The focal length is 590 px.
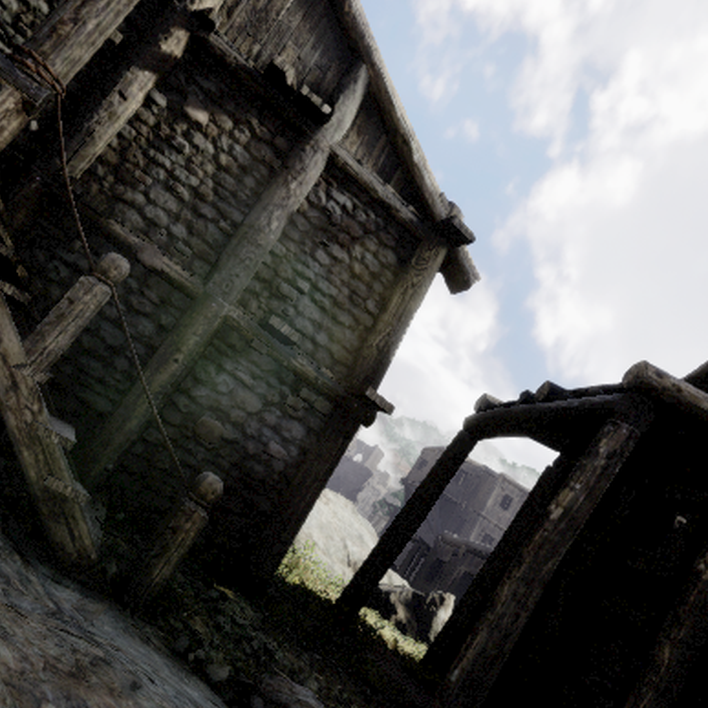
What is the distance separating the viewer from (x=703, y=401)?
25.5 feet

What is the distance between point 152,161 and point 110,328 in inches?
87.2

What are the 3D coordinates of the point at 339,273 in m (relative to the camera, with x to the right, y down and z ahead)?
(-0.24, -1.19, 8.46)

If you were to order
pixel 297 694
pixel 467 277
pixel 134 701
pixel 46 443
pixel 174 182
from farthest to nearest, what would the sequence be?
pixel 467 277 > pixel 174 182 > pixel 297 694 > pixel 46 443 > pixel 134 701

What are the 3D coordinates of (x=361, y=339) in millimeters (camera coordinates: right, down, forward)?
(78, -234, 8603)

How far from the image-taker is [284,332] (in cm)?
753

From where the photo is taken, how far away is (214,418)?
297 inches

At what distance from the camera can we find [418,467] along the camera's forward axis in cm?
4202

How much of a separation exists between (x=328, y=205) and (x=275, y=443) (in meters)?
3.45

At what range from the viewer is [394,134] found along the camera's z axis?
8896 millimetres

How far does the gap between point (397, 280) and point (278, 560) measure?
4346mm

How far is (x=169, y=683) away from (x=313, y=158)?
6567 millimetres

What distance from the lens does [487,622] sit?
6758 mm

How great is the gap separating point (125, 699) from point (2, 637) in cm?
76

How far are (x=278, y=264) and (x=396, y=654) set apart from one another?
24.5 ft

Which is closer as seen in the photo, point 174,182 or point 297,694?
point 297,694

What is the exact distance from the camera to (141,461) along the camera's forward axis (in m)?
7.14

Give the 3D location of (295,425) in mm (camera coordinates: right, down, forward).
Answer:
(-833, 963, 8048)

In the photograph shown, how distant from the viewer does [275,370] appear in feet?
26.1

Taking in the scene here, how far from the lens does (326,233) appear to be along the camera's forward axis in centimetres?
840

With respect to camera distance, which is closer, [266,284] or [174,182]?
[174,182]

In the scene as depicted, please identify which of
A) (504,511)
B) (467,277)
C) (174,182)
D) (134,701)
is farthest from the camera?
(504,511)

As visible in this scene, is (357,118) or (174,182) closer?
(174,182)
